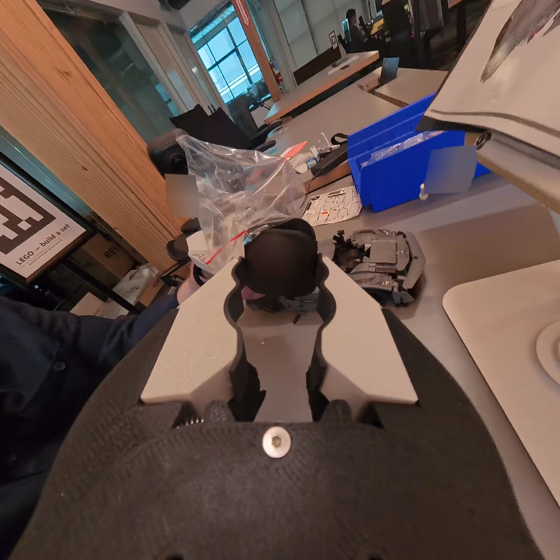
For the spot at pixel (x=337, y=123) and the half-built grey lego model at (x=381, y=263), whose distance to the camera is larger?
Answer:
the spot at pixel (x=337, y=123)
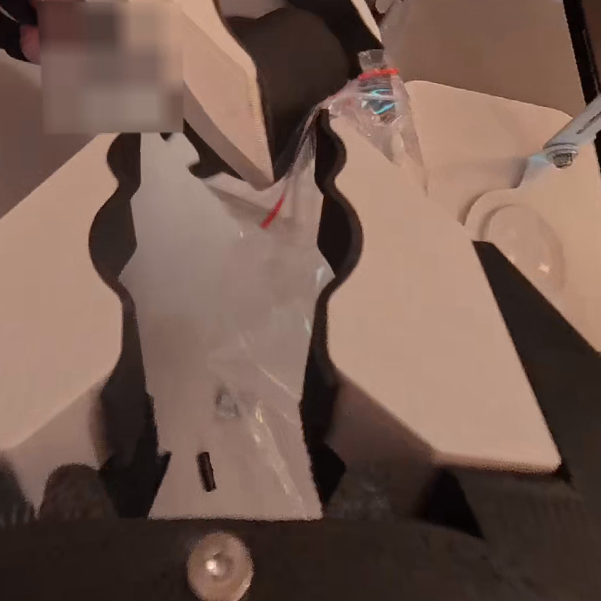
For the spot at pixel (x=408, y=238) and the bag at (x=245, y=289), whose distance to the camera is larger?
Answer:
the bag at (x=245, y=289)
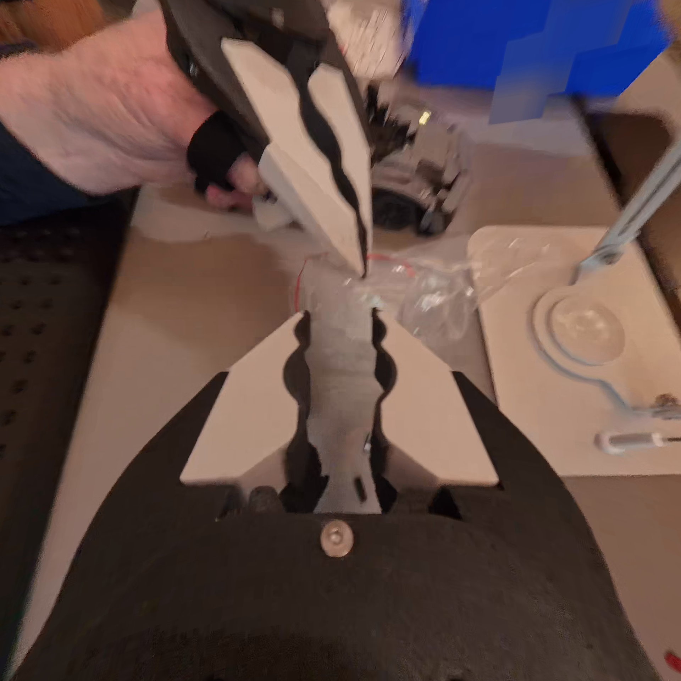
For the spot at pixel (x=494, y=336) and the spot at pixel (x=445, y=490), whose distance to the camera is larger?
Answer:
the spot at pixel (x=494, y=336)
